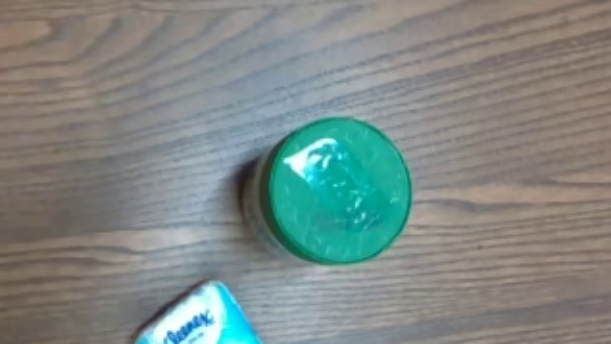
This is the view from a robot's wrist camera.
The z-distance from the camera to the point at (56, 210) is 329 mm.
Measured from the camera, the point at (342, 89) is 374 mm away.
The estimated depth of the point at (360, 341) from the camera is 359 mm.
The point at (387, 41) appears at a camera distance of 384 mm.
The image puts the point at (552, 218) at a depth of 394 mm.
